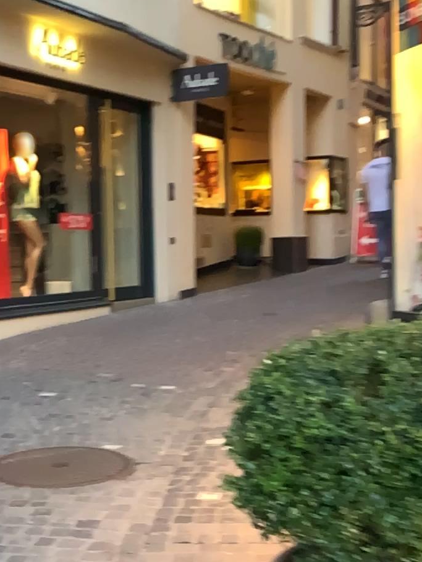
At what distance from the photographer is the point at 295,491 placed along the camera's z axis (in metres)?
1.85

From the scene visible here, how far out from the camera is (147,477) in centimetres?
459

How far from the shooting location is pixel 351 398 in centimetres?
189

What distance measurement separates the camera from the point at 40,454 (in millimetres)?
4931

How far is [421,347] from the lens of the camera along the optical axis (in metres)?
2.08

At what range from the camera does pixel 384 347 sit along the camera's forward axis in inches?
82.9

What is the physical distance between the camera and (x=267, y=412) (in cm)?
197
